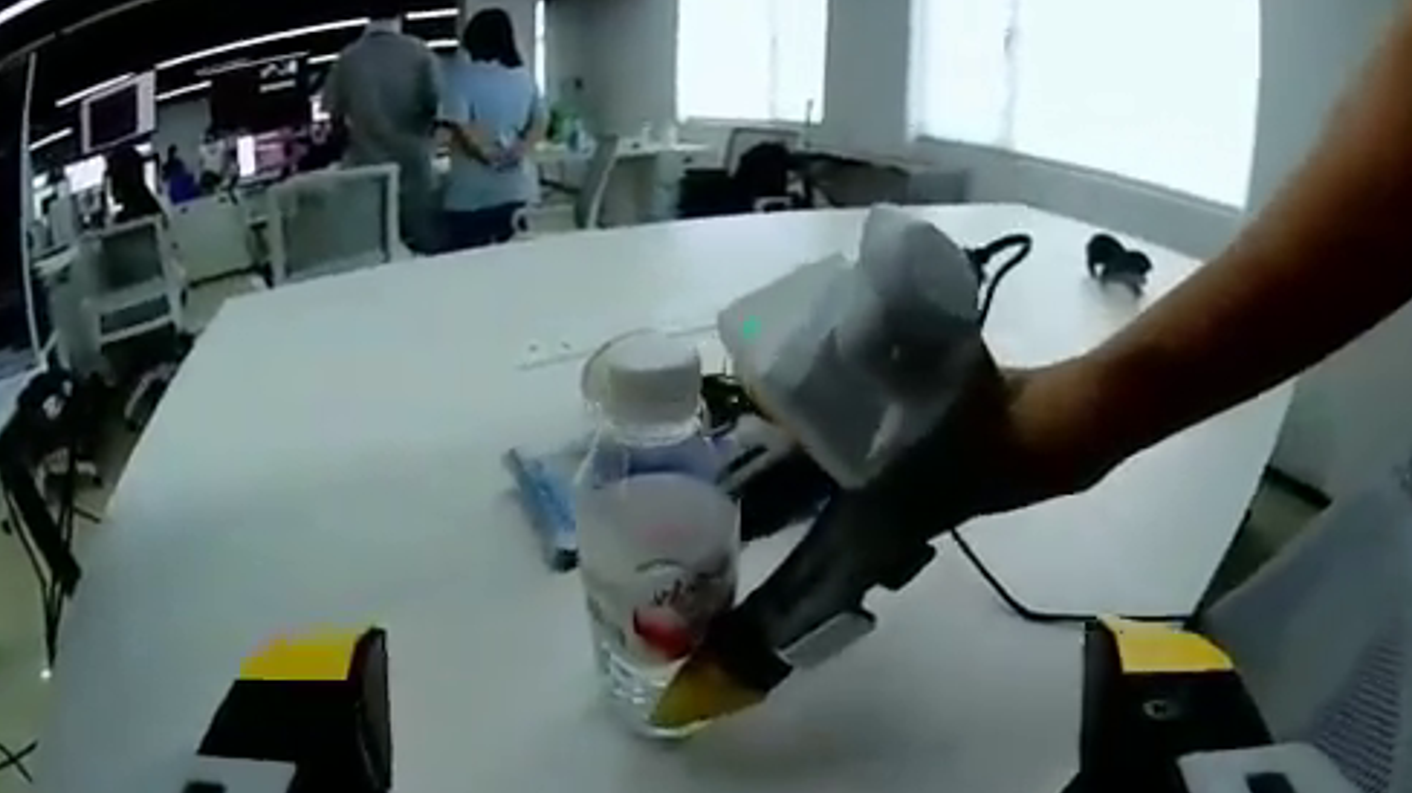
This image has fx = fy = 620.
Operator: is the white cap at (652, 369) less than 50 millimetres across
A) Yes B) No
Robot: A
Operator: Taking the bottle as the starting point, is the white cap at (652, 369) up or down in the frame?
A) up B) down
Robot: A
